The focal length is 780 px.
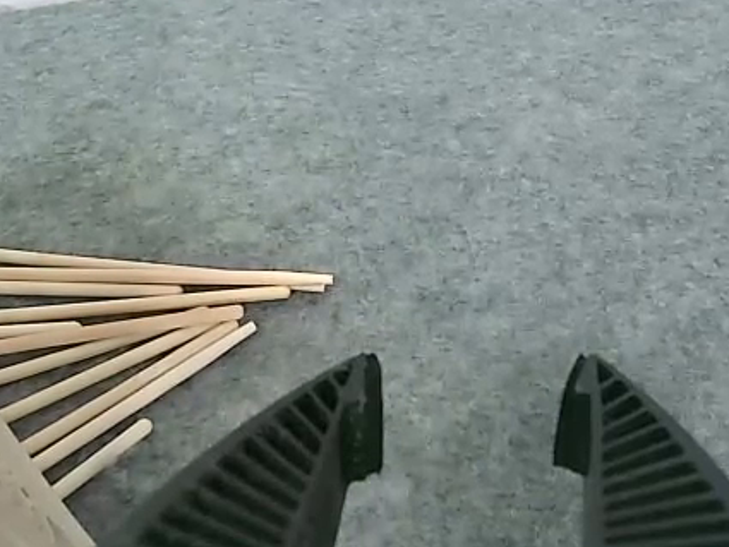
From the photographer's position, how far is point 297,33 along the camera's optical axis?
0.383 meters

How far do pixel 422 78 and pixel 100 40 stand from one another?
0.161 metres

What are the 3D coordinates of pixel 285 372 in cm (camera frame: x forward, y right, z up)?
(28.3, -2.8, -3.5)

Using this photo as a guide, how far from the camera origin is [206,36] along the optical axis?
1.264ft

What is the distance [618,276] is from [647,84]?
10.9cm

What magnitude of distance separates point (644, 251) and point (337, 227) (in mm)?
122

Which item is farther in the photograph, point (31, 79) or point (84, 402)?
point (31, 79)

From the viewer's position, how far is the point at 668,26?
368mm

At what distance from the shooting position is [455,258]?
0.304 meters

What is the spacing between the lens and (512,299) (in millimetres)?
292

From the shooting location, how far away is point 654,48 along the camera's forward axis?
0.360 meters

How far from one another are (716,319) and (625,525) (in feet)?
0.699

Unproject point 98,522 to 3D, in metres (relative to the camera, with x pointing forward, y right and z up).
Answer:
(0.260, -0.083, -0.078)

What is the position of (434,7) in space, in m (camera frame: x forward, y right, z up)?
(0.388, 0.035, 0.135)

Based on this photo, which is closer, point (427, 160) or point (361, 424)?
point (361, 424)

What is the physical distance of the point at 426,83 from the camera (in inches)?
14.12

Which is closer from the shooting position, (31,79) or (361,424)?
(361,424)

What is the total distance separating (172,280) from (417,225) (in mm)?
98

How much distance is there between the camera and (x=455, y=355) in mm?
281

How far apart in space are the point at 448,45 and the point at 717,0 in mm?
139

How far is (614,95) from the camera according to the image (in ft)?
1.135

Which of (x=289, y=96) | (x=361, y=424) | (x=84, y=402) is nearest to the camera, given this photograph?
(x=361, y=424)

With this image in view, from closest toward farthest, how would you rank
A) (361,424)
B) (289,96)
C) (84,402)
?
(361,424) < (84,402) < (289,96)
